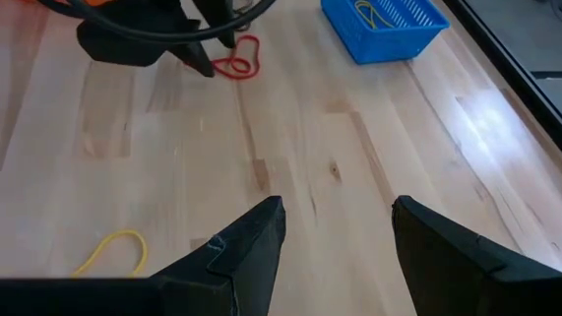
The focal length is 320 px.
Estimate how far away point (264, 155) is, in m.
0.290
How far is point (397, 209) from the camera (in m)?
0.102
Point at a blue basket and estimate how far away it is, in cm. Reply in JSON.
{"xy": [384, 44], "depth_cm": 36.3}
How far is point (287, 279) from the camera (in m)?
0.233
